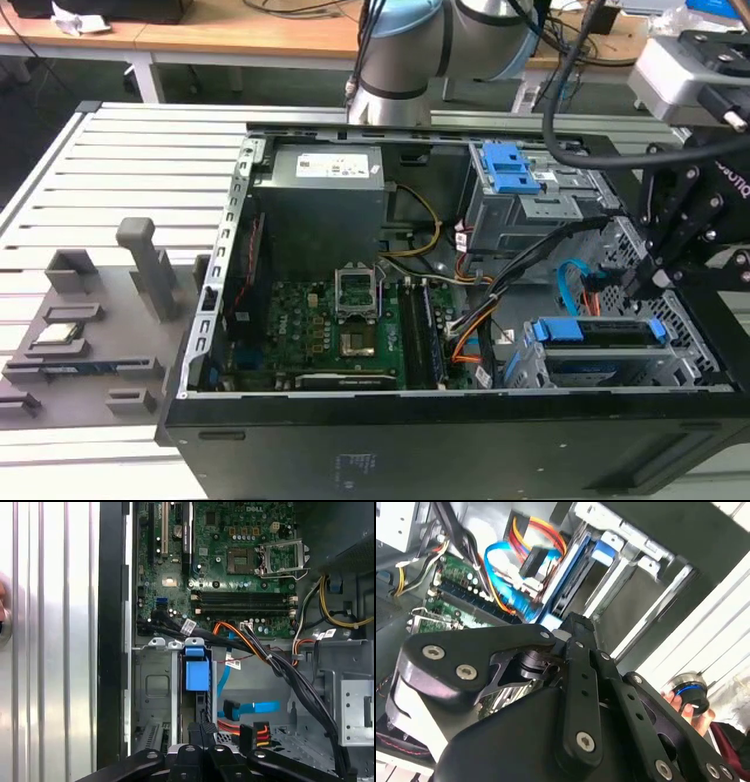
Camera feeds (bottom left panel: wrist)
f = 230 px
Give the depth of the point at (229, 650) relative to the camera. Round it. 12 inches, roughly.
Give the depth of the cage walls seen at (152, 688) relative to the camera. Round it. 14 inches, roughly.
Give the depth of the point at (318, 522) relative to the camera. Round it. 12 inches, roughly.
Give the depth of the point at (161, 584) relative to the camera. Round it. 14 inches, roughly.
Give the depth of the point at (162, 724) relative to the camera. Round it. 14 inches, roughly.
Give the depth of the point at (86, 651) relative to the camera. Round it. 14 inches, roughly.
